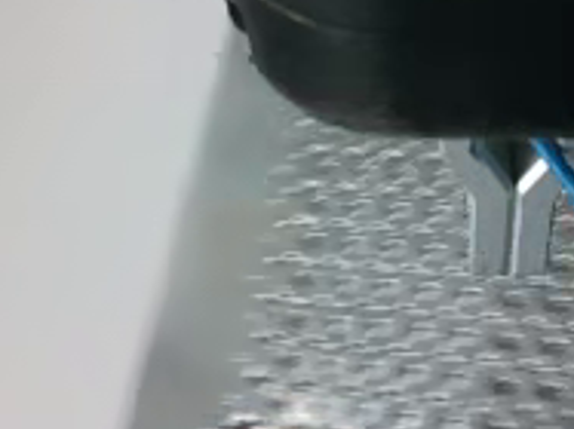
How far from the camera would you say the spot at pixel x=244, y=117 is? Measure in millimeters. 502 mm
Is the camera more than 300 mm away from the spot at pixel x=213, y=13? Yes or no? yes
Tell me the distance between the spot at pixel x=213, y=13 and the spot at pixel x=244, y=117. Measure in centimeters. 8.4 cm
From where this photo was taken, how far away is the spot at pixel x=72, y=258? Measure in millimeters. 502 mm
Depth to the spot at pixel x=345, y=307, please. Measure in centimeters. 43.7 cm
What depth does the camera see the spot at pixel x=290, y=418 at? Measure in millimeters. 423 mm
